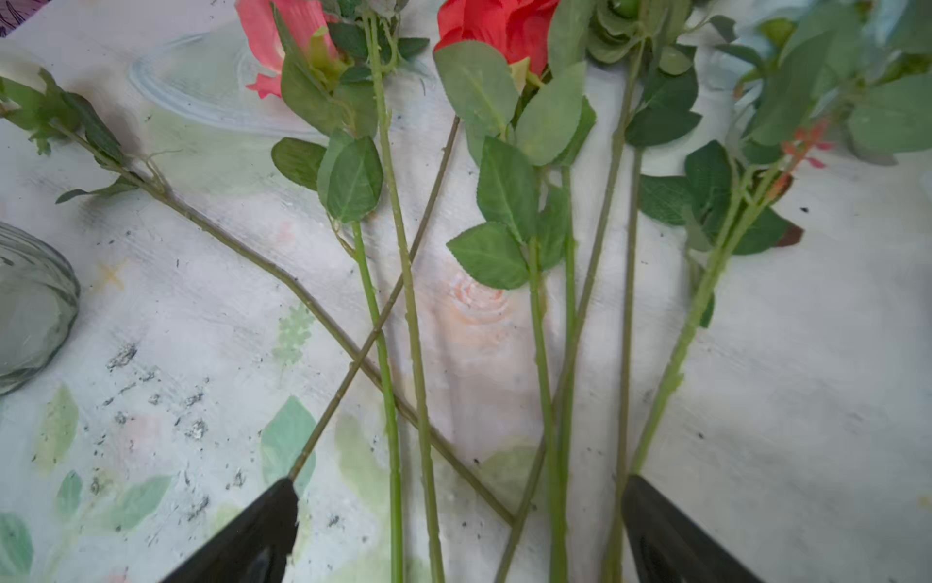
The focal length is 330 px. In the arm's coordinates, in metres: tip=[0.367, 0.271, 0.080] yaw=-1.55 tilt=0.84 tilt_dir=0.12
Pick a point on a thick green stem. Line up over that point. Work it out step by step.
Thick green stem: pixel (558, 521)
Where the gripper would land: (473, 470)
Offset right in the image ≈ 0.038 m
Offset up in the image ≈ -0.018 m
Image right, in the arm's axes = (cos(yaw), sin(yaw)) = (cos(-1.55), sin(-1.55)) = (0.021, -1.000)
Image up, in the arm's axes = (-sin(yaw), cos(yaw)) = (1.000, 0.021)
Move = offset right * image right + offset up * image up = 0.038 * (0.021, -1.000) + (-0.018) * (1.000, 0.021) = (-0.017, -0.038) m
Target = tip + move = (0.367, 0.271) + (-0.017, -0.038) = (0.350, 0.233) m
Distance to move = sqrt((-0.017)^2 + (-0.038)^2) = 0.042 m
Lined up before moving (within 0.02 m)? 0.042 >= 0.02, so no
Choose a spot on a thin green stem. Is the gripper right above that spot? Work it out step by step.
Thin green stem: pixel (568, 371)
Where the gripper would land: (473, 470)
Offset right in the image ≈ 0.049 m
Offset up in the image ≈ 0.045 m
Image right, in the arm's axes = (cos(yaw), sin(yaw)) = (cos(-1.55), sin(-1.55)) = (0.021, -1.000)
Image up, in the arm's axes = (-sin(yaw), cos(yaw)) = (1.000, 0.021)
Move = offset right * image right + offset up * image up = 0.049 * (0.021, -1.000) + 0.045 * (1.000, 0.021) = (0.046, -0.048) m
Target = tip + move = (0.367, 0.271) + (0.046, -0.048) = (0.413, 0.223) m
Distance to move = sqrt(0.046^2 + (-0.048)^2) = 0.066 m
Lined up (within 0.02 m)? 0.066 >= 0.02, so no
